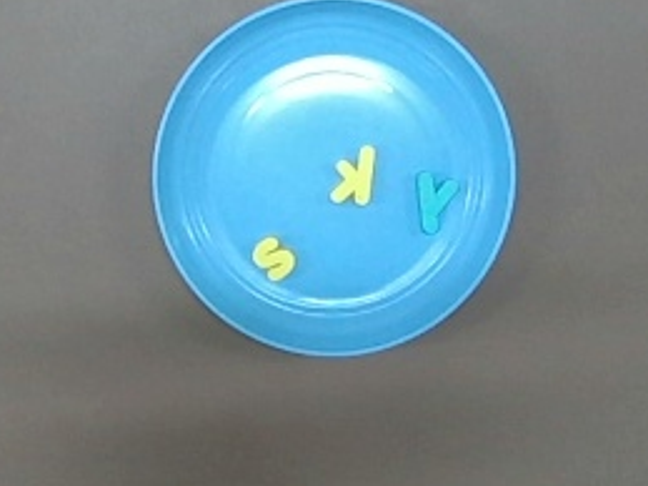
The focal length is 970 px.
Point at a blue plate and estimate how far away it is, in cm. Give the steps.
Position in the image: (336, 161)
Endpoints: (153, 175), (514, 175)
Size in the image = 514 - 153 = 361 px
Real size ≈ 19.7 cm
Depth = focal length × real size / size in the image = 970 × 19.7 / 361 = 52.9 cm
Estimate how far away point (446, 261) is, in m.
0.545
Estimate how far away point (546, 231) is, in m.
0.555
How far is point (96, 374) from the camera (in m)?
0.569
